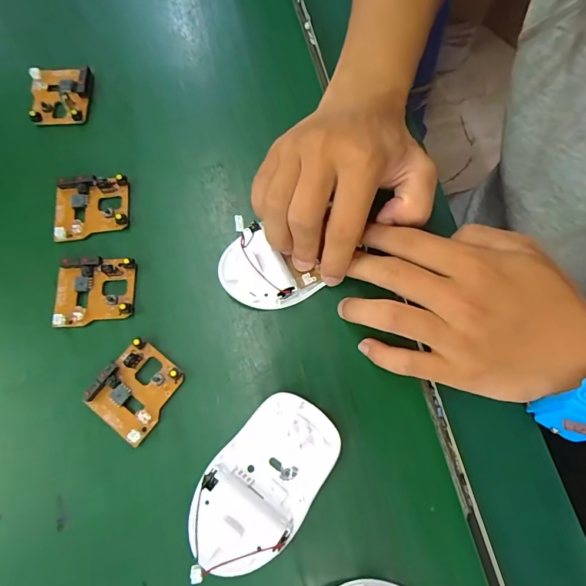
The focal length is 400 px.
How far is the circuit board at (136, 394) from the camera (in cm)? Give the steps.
Edges: (165, 356), (107, 424)
Physical span ~ 5.4 cm
Apparent span = sqrt((165 - 107)**2 + (424 - 356)**2) = 89 px
Distance = focal length * physical span / apparent span = 400 * 5.4 / 89 = 24.3 cm
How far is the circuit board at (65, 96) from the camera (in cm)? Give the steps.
Edges: (30, 91), (93, 91)
Physical span ~ 4.8 cm
Apparent span = 93 - 30 = 63 px
Distance = focal length * physical span / apparent span = 400 * 4.8 / 63 = 30.5 cm
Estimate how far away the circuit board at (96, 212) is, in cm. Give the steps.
Edges: (54, 208), (129, 208)
Physical span ~ 5.2 cm
Apparent span = 129 - 54 = 75 px
Distance = focal length * physical span / apparent span = 400 * 5.2 / 75 = 27.7 cm
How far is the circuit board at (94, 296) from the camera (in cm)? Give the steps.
Edges: (55, 292), (135, 292)
Physical span ~ 5.1 cm
Apparent span = 135 - 55 = 80 px
Distance = focal length * physical span / apparent span = 400 * 5.1 / 80 = 25.5 cm
